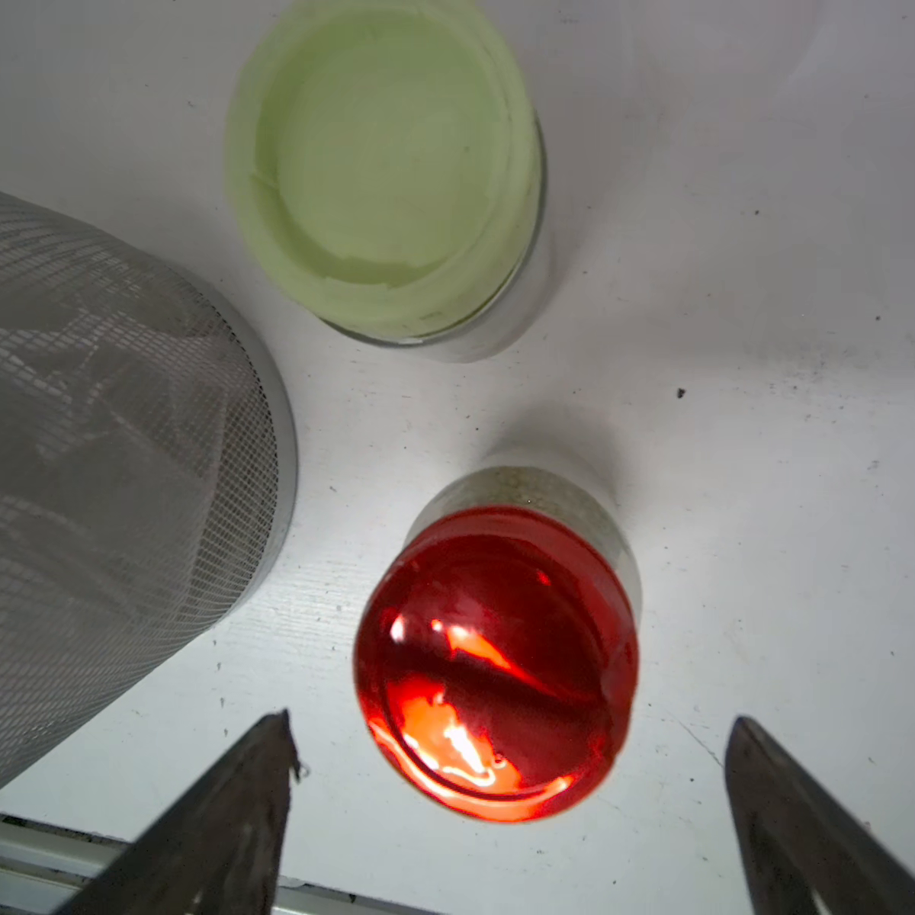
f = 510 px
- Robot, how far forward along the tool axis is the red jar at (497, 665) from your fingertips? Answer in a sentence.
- Counting only the direction the gripper points, the red jar at (497, 665) is ahead of the jaw tips by 1.2 centimeters.
